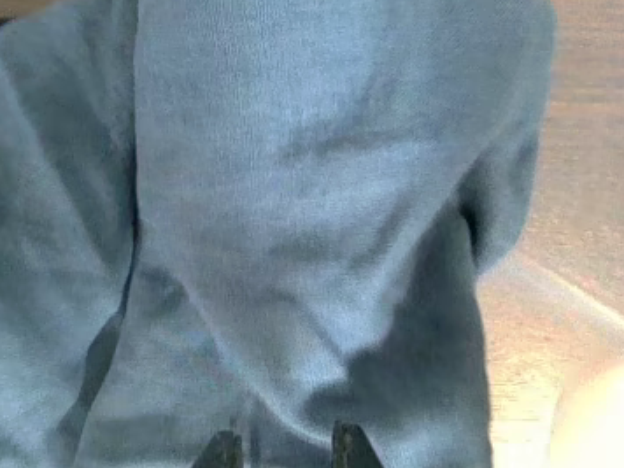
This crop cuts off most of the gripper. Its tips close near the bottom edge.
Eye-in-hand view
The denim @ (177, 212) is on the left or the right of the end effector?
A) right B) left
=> B)
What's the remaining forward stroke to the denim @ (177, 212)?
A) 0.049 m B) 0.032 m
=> A)
